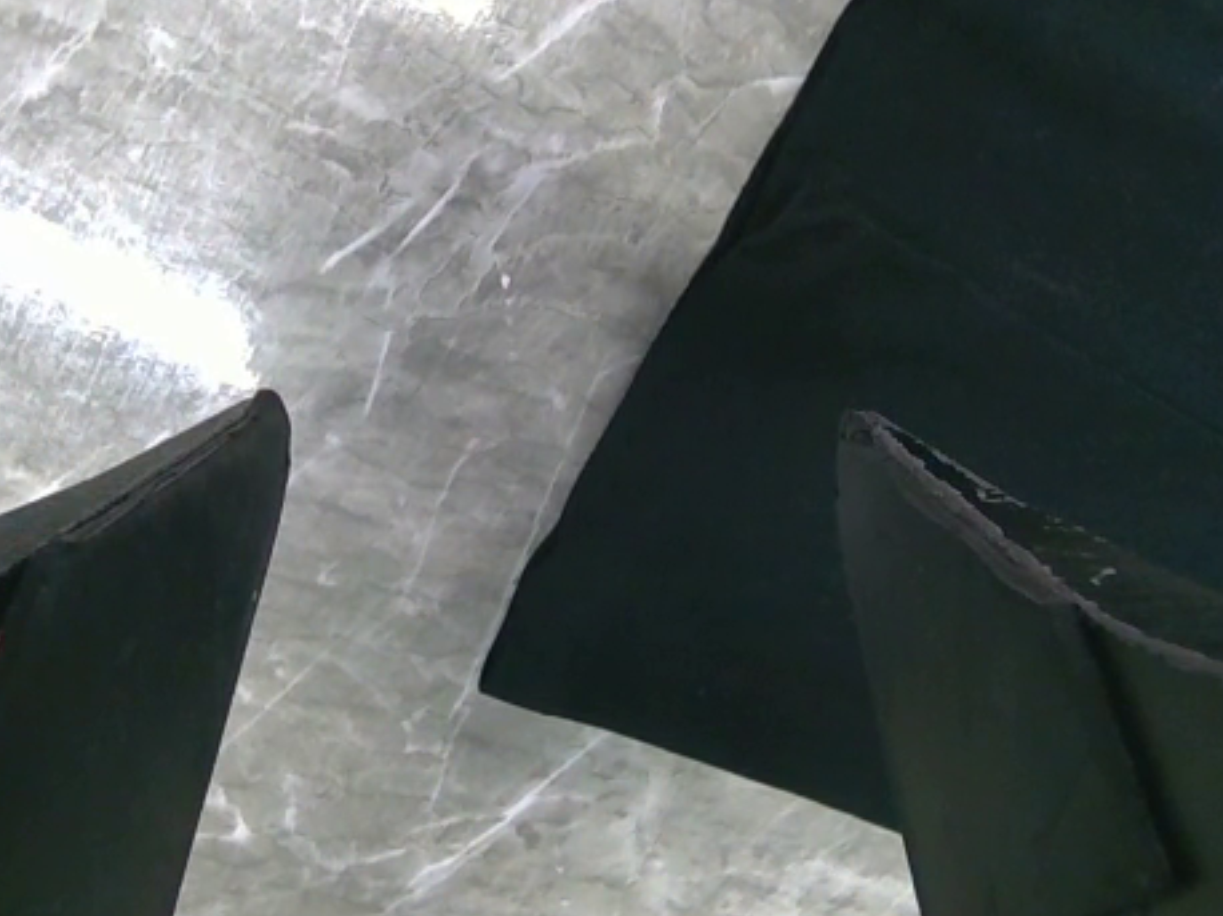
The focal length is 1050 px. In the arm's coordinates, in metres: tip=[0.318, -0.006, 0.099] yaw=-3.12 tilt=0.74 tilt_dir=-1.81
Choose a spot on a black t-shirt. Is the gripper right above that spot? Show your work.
Black t-shirt: at (1032, 247)
Going straight down, the gripper lands at: (487, 317)
Error right in the picture ≈ 0.130 m
Error up in the picture ≈ 0.014 m
Picture right, in the arm's axes = (cos(yaw), sin(yaw)) = (cos(-3.12), sin(-3.12)) = (-1.000, -0.022)
Picture up, in the arm's axes = (-sin(yaw), cos(yaw)) = (0.022, -1.000)
Move = error right · picture right + error up · picture up = 0.130 · (-1.000, -0.022) + 0.014 · (0.022, -1.000) = (-0.130, -0.017) m
Goal = tip + move = (0.318, -0.006) + (-0.130, -0.017) = (0.188, -0.023) m
Length of the move = √((-0.130)² + (-0.017)²) = 0.131 m
Lined up (within 0.02 m)? 0.131 ≥ 0.02, so no
